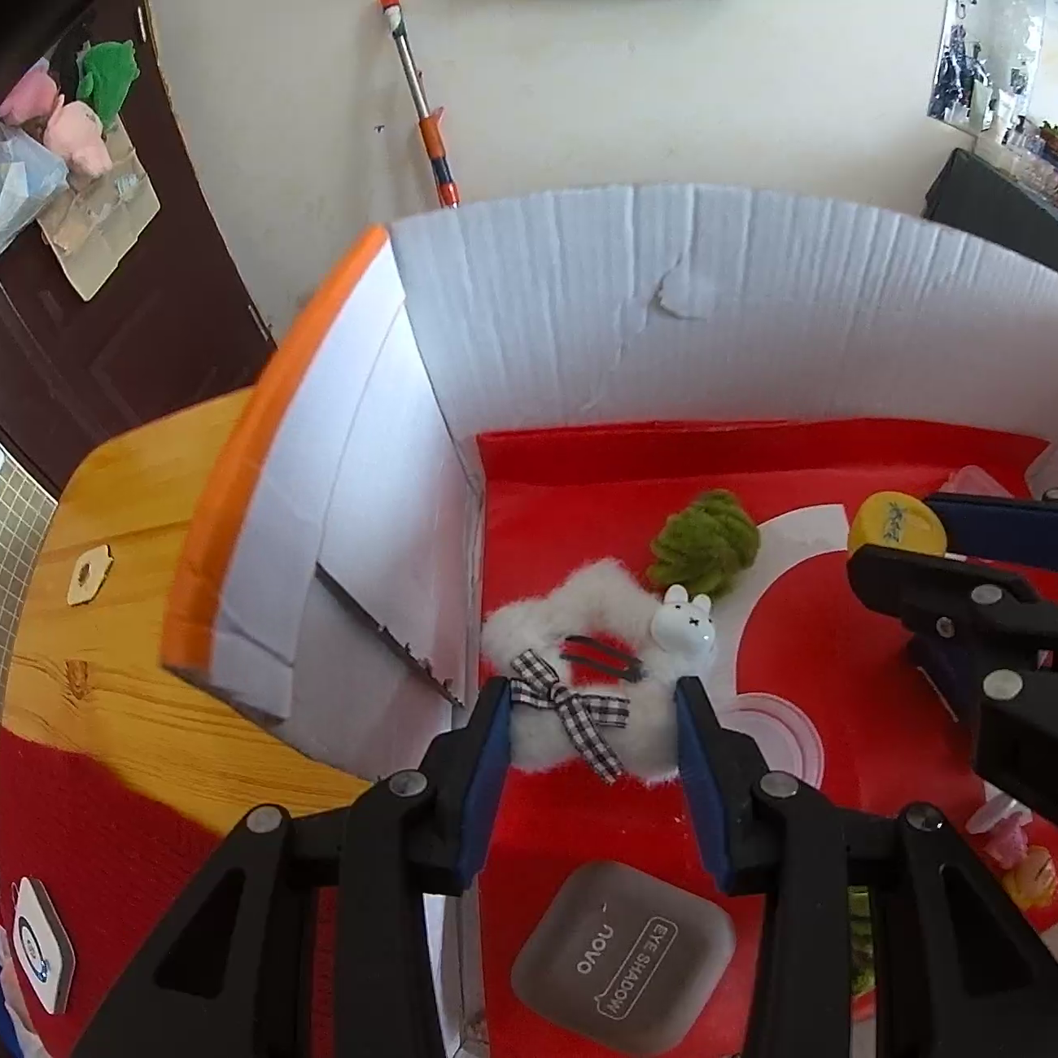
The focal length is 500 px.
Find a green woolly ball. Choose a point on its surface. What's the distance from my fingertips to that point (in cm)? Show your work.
Where the fingertips would meet: at (592, 699), depth: about 13.1 cm
Green woolly ball: at (706, 541), depth: about 14.7 cm
Forward = object depth - fingertip depth = 14.7 - 13.1 = 1.6 cm
Right of the fingertips: about 3.4 cm
Down from the fingertips: about -4.3 cm
Distance = sqrt(forward^2 + right^2 + down^2) = sqrt(1.6^2 + 3.4^2 + (-4.3)^2) = 5.7 cm
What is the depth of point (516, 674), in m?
0.113
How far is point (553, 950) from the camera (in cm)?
9.7
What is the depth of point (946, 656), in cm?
12.8
